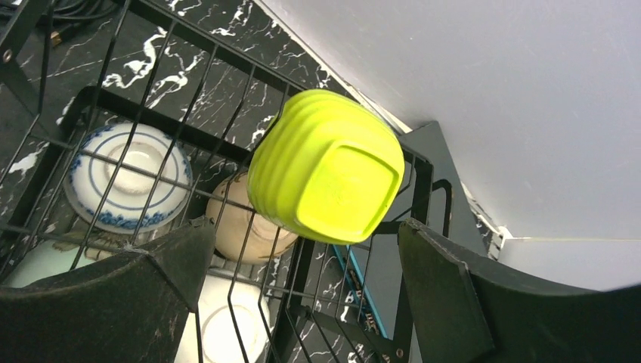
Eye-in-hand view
Teleop here, how wide is the lime green bowl at 328,164 so I can set the jaws? Answer in m. -> ~0.089 m
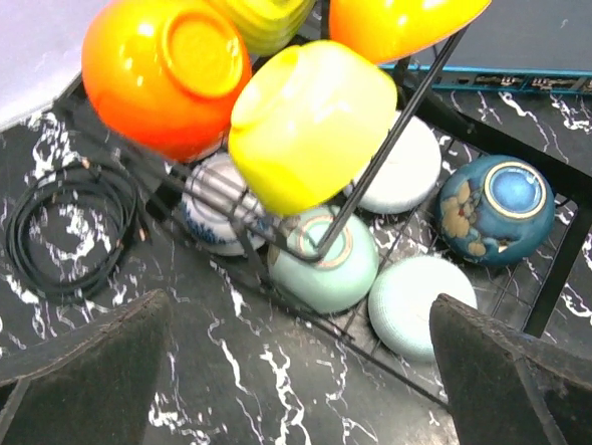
Teleop here, how wide is the yellow bowl at 312,113 so I can set the jaws? Answer in m. -> ~0.095 m
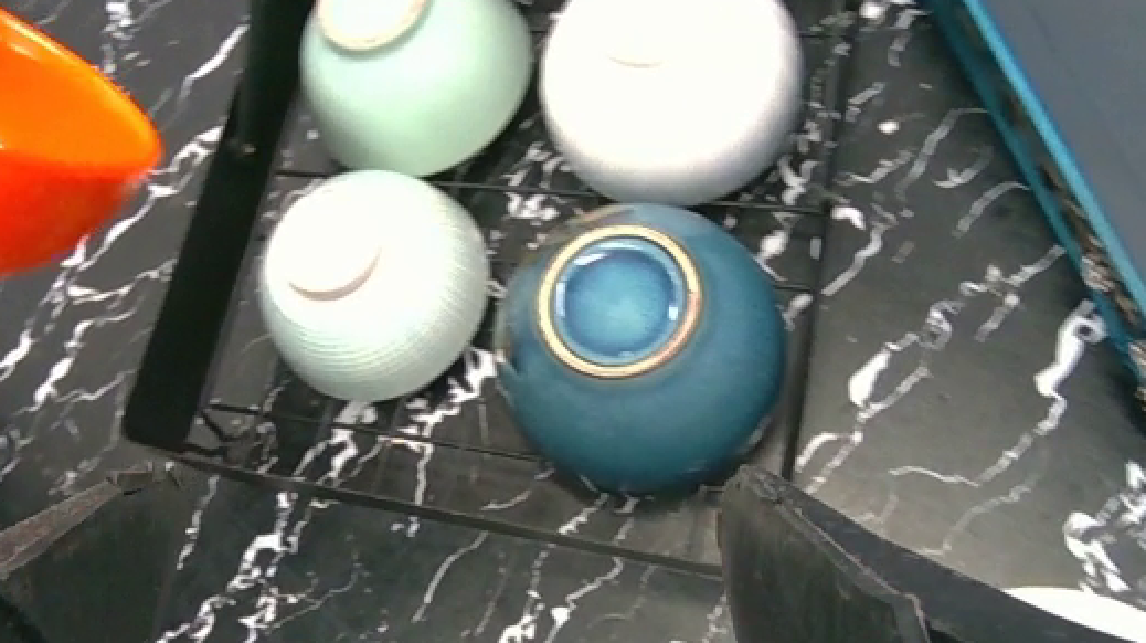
Teleop here, how wide is the dark teal bowl at 639,336 so I can set the jaws? Answer in m. -> ~0.112 m
